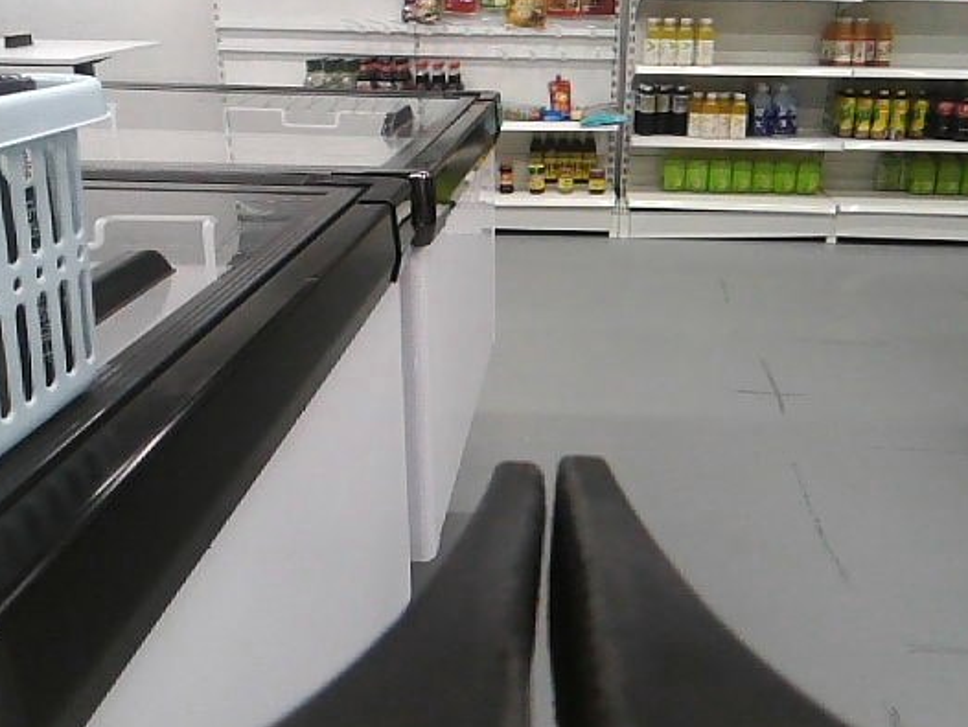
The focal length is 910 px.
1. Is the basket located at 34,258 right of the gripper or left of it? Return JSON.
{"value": "left"}
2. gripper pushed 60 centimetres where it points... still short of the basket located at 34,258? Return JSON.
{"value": false}
